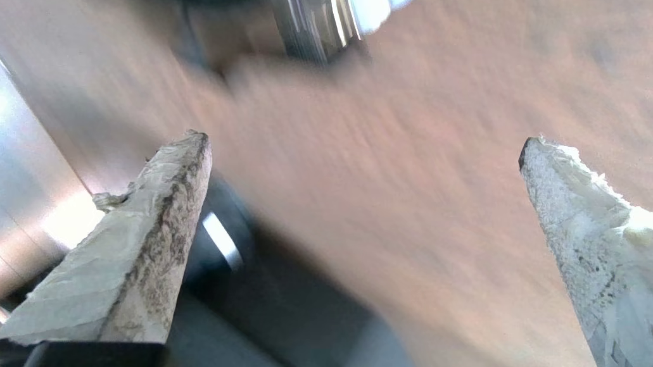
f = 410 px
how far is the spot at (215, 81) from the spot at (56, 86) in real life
The estimated distance from the spot at (215, 81) to the spot at (56, 86) is 328 mm.
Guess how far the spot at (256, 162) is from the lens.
The spot at (256, 162) lies at roughly 480 mm from the camera.
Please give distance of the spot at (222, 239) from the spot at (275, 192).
In the real scene, the spot at (222, 239) and the spot at (275, 192) are separated by 87 mm, point to point.
